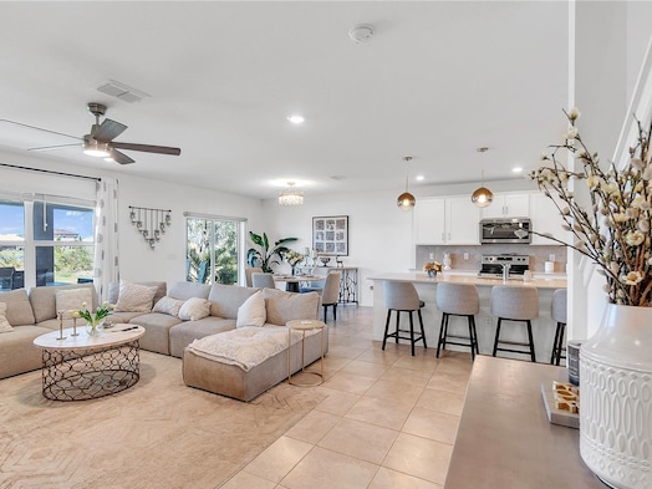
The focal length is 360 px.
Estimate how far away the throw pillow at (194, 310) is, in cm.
473.8
